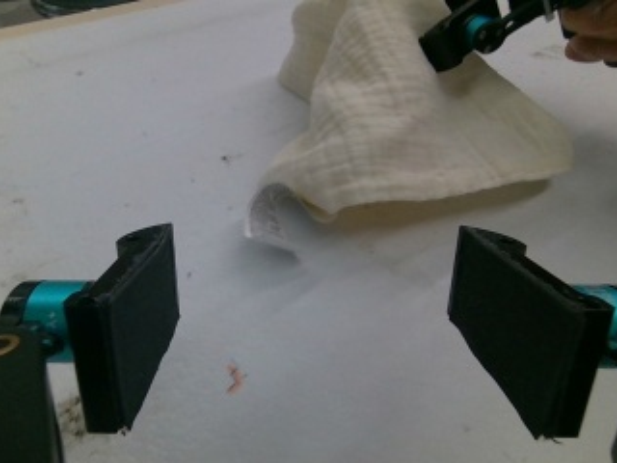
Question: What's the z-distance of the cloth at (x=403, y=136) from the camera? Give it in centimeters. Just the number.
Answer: 21.0

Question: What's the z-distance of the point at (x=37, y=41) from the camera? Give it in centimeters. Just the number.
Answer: 33.7

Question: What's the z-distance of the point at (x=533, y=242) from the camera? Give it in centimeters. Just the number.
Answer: 22.9

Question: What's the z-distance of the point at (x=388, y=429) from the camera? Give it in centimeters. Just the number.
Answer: 14.9

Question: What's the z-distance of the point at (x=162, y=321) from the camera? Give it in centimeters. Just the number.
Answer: 8.9

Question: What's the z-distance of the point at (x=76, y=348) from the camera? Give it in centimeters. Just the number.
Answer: 6.6

